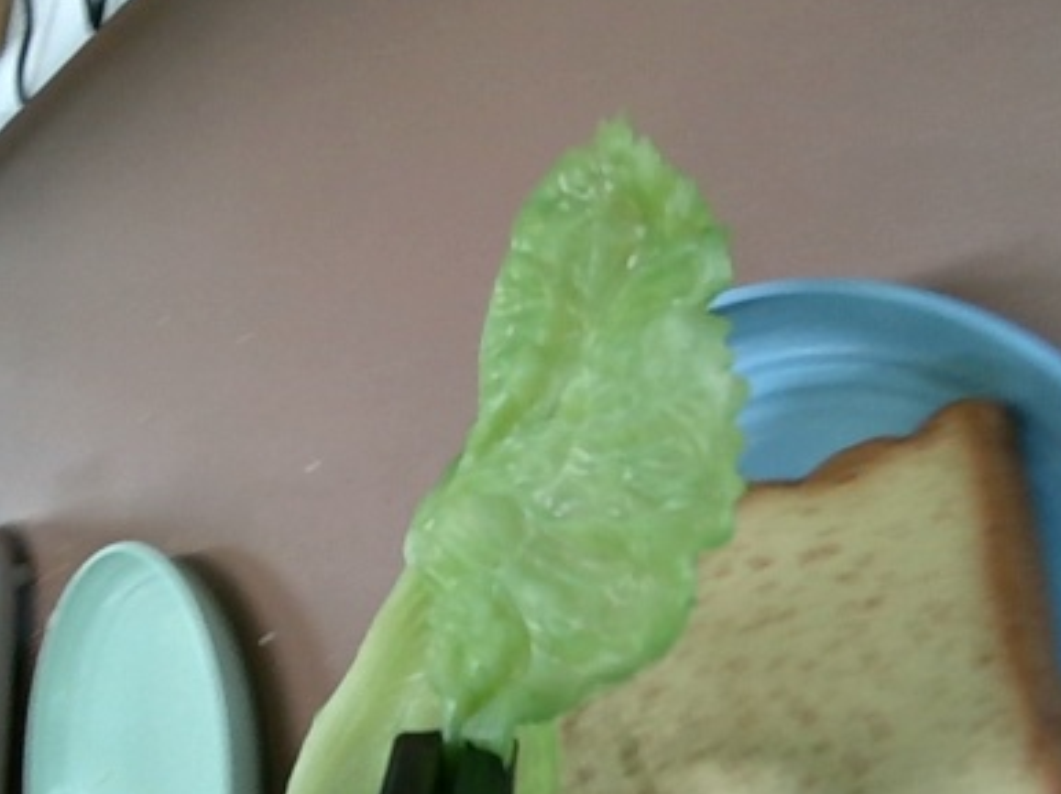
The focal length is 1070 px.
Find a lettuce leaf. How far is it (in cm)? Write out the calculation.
Pixel: (556, 545)
Endpoints: (442, 483), (694, 585)
Size in the image = √((694 - 442)² + (585 - 483)²) = 272 px
True size ≈ 3.7 cm
Distance = focal length × true size / size in the image = 1070 × 3.7 / 272 = 14.6 cm
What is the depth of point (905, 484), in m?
0.21
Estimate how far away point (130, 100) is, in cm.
57.1
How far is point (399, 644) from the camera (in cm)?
14.9
